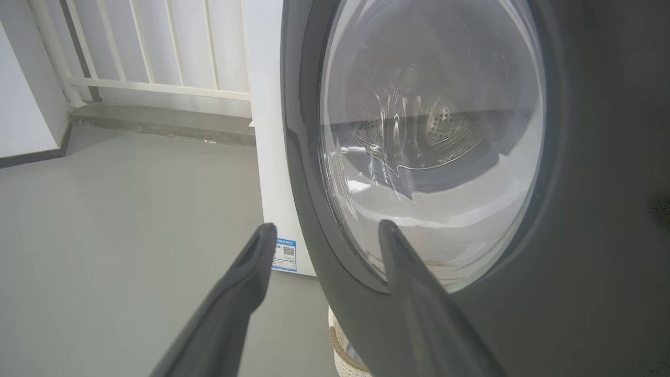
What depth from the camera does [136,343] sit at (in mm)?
474

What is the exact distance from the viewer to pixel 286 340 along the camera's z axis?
511mm

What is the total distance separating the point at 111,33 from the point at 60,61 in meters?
0.27

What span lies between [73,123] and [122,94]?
0.26 m

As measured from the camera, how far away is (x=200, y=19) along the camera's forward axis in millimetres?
1024

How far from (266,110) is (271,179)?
131mm

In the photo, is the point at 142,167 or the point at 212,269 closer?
the point at 212,269

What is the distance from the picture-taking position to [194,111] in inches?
50.60

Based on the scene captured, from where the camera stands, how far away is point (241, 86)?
115.2cm

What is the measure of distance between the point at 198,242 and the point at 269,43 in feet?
1.86

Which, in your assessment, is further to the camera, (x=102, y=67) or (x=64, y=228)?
(x=102, y=67)

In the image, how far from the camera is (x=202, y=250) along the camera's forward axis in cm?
68.8

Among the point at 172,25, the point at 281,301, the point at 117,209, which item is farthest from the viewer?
the point at 172,25

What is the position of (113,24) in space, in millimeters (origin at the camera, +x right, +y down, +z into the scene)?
(-954, -689, 1061)

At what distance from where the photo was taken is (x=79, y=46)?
3.559 feet

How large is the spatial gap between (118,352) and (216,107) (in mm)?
1065

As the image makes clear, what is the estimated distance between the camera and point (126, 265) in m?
0.62

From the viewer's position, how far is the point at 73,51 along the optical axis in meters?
1.09

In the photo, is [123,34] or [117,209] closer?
[117,209]

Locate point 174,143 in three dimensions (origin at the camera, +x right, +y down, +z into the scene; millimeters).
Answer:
(-751, -187, 1199)

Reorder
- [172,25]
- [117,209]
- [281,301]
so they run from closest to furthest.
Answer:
[281,301], [117,209], [172,25]

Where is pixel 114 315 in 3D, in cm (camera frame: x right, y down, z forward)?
(-45.5, 27.5, 51.5)

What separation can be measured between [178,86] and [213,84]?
0.18 meters
